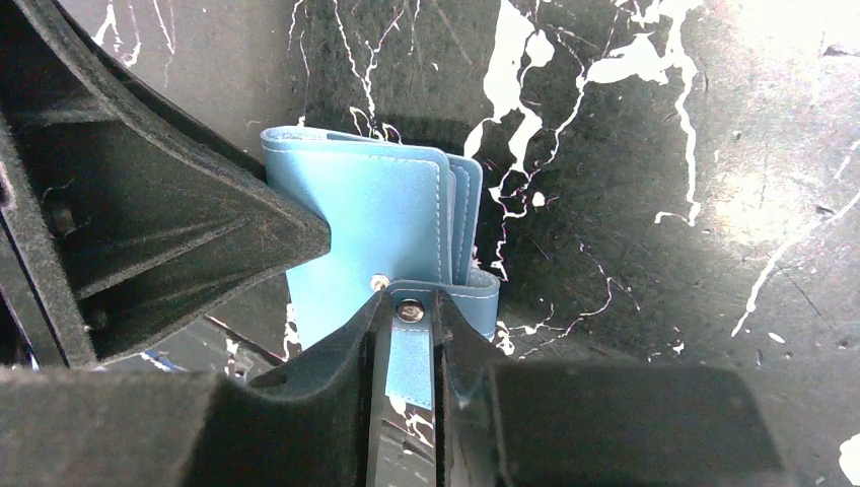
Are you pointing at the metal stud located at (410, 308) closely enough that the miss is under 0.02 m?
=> Yes
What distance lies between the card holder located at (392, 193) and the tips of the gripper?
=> 1.5 in
